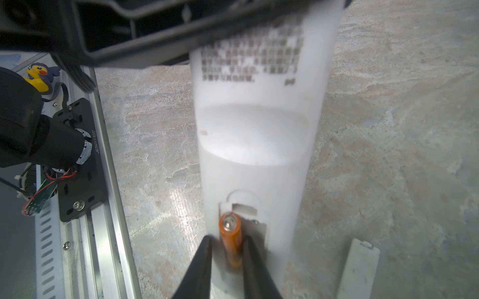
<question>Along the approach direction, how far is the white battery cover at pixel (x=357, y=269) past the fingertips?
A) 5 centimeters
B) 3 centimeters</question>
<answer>B</answer>
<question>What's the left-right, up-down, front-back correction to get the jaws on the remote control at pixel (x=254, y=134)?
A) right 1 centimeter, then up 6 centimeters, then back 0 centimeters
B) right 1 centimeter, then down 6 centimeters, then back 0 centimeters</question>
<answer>A</answer>
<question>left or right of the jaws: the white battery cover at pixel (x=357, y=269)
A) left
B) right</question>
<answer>B</answer>
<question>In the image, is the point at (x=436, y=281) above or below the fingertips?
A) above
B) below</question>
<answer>B</answer>
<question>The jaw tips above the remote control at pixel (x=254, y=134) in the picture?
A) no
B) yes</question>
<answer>A</answer>
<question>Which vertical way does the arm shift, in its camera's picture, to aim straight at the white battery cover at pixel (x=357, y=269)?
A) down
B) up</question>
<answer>A</answer>
